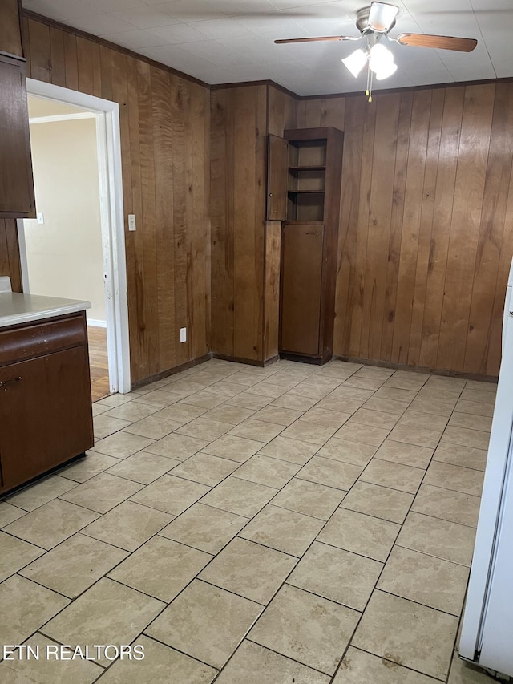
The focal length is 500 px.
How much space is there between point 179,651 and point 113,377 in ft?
8.25

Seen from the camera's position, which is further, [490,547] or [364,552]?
[364,552]

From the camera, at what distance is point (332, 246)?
15.1 ft

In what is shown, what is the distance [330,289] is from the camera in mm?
4715

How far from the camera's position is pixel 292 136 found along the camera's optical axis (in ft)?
14.7

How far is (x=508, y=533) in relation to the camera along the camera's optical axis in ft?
4.54

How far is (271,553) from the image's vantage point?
2.04 m

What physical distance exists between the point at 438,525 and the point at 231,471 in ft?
3.45

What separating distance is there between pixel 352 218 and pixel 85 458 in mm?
3119

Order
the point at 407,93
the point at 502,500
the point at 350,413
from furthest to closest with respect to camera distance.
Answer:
the point at 407,93, the point at 350,413, the point at 502,500

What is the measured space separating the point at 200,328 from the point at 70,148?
2.75 meters

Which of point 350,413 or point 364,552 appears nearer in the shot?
point 364,552

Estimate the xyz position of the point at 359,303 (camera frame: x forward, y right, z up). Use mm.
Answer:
(4727, 968, 361)

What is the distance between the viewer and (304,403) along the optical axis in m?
3.73

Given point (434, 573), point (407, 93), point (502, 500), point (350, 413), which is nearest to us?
point (502, 500)

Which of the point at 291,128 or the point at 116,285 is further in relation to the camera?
the point at 291,128

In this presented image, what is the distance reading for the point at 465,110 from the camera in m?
4.03

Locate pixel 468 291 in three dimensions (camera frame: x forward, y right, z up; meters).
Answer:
(4.25, 1.79, 0.43)

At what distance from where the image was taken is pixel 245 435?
3.16 meters

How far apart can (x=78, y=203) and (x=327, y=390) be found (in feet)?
11.9

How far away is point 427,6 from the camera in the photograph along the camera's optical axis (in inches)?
99.6

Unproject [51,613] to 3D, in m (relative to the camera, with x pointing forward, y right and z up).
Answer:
(1.71, -0.69, -0.92)

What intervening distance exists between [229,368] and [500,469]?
332 cm
